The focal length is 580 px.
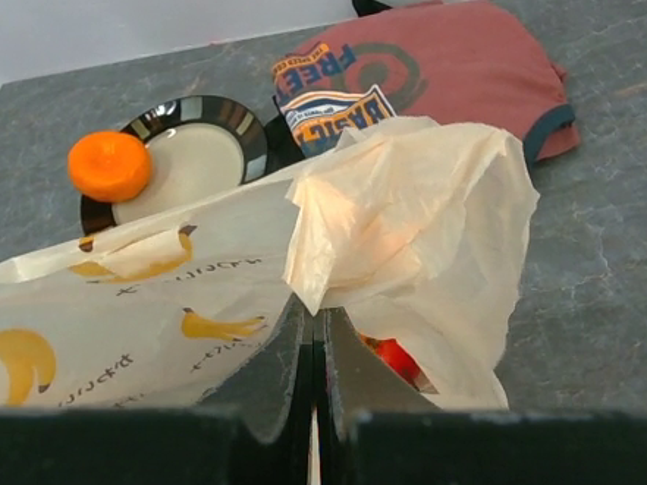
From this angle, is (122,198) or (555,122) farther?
(122,198)

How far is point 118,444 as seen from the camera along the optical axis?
1.30 inches

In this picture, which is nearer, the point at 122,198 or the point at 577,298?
the point at 577,298

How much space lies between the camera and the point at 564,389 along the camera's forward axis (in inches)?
17.02

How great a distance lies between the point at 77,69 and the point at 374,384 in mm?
852

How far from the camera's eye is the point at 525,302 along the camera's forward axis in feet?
1.545

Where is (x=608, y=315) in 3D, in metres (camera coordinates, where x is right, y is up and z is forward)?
(0.223, -0.057, 0.448)

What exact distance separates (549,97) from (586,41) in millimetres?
125

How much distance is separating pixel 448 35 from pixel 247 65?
0.269 meters

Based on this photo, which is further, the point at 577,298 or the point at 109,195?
the point at 109,195

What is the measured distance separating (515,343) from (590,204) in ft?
0.471

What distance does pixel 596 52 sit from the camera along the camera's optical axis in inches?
22.49

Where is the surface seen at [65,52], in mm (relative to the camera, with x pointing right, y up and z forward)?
(-362, 268, 791)

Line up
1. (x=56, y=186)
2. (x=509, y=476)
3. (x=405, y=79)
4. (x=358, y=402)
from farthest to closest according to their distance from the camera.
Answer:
(x=56, y=186)
(x=405, y=79)
(x=358, y=402)
(x=509, y=476)

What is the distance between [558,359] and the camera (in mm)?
443

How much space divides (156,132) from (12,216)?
0.210m

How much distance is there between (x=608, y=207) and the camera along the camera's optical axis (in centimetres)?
49.0

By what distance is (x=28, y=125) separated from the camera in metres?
0.778

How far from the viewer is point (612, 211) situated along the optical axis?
0.488m

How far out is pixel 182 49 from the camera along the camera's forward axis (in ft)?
2.499

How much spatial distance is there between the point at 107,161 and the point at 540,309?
1.460ft

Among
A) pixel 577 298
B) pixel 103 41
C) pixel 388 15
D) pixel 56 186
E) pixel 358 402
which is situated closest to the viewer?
pixel 358 402

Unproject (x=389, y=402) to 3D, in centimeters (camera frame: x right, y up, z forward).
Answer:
(0.9, -2.2, 8.0)
